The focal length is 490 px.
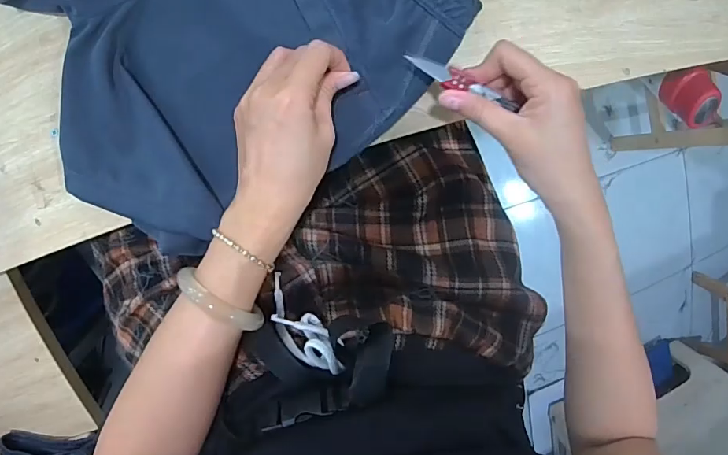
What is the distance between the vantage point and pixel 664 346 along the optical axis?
1.345m

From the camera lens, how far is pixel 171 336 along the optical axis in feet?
0.963

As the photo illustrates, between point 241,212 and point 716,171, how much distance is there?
1.643m

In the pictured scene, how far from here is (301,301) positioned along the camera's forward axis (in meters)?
0.404

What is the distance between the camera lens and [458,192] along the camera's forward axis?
1.391 ft

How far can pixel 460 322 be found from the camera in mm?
389

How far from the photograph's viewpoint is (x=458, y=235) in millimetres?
419

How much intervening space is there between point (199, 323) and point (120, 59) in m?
0.221

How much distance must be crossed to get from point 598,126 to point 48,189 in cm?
131.0

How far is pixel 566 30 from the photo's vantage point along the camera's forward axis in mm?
393

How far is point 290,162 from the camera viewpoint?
30.7cm

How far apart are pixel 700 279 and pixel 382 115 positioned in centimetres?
159.5

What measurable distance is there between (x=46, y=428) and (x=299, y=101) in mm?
474

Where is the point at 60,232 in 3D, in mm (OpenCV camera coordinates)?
(-264, 2, 364)

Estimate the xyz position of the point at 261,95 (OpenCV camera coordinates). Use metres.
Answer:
(-0.065, -0.086, 0.300)

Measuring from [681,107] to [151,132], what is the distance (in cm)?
72.1

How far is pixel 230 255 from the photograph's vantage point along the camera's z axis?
310 millimetres

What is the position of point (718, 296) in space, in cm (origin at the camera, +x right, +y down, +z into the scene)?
(132.3, 23.4, 142.1)
